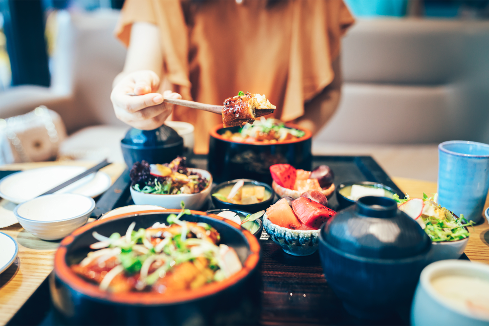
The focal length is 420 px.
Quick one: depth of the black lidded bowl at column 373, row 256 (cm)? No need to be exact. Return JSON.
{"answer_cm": 40}
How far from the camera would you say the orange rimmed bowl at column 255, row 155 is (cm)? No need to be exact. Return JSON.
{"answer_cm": 71}
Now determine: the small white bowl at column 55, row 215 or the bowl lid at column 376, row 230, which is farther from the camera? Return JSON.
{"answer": "small white bowl"}
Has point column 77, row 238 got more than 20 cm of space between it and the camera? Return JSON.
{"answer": true}
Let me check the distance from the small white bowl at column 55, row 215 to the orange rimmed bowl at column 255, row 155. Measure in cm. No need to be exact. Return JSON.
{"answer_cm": 32}
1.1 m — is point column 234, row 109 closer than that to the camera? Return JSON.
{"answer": true}
